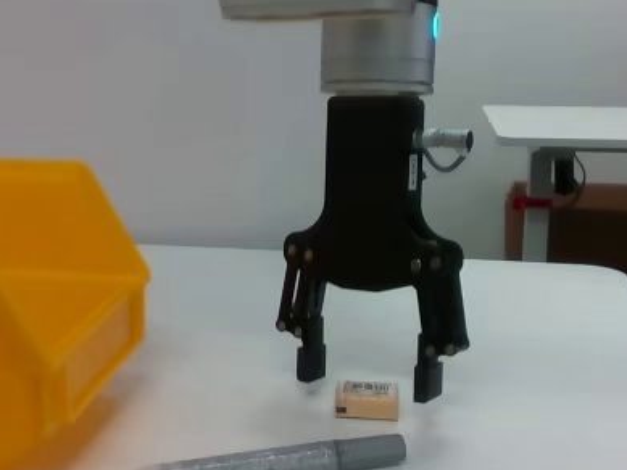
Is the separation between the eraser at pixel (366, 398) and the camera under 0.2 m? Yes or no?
no

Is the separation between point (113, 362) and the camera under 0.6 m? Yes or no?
yes

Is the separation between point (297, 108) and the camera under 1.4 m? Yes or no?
yes

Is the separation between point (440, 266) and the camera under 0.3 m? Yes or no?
no

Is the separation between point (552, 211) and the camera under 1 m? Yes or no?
no

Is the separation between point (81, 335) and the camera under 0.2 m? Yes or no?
no

